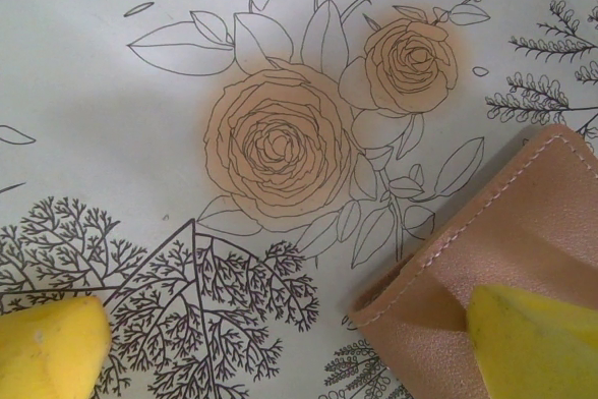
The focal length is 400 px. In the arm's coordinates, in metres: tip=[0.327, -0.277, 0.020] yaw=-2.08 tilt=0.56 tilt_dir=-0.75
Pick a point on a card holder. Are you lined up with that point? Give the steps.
Card holder: pixel (527, 234)
Going straight down, the gripper lands at: (280, 303)
Gap right in the picture ≈ 0.062 m
Gap up in the picture ≈ 0.016 m
Picture right, in the arm's axes = (cos(yaw), sin(yaw)) = (cos(-2.08), sin(-2.08)) = (-0.487, -0.873)
Picture up, in the arm's axes = (-sin(yaw), cos(yaw)) = (0.873, -0.487)
Move = gap right × picture right + gap up × picture up = 0.062 × (-0.487, -0.873) + 0.016 × (0.873, -0.487) = (-0.016, -0.062) m
Goal = tip + move = (0.327, -0.277) + (-0.016, -0.062) = (0.311, -0.339) m
Length of the move = √((-0.016)² + (-0.062)²) = 0.064 m
Lined up (within 0.02 m)? 0.064 ≥ 0.02, so no
